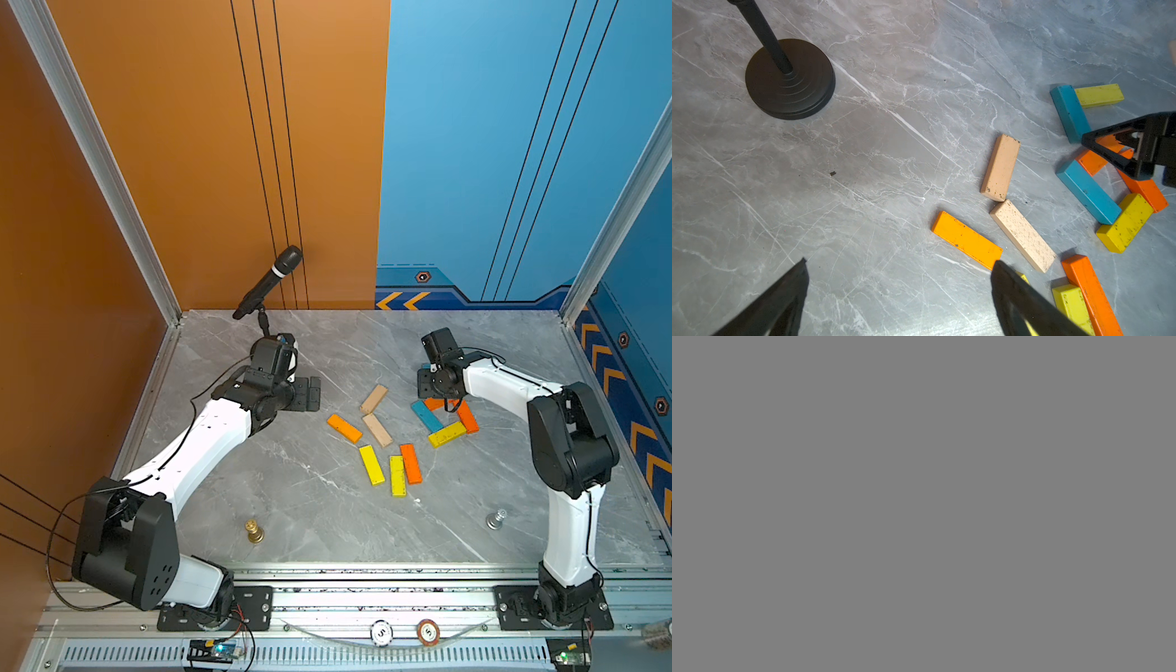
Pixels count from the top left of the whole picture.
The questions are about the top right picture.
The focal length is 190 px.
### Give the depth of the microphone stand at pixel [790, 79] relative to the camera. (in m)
0.248 m

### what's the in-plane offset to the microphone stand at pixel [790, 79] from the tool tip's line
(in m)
0.146 m to the left, then 0.071 m up

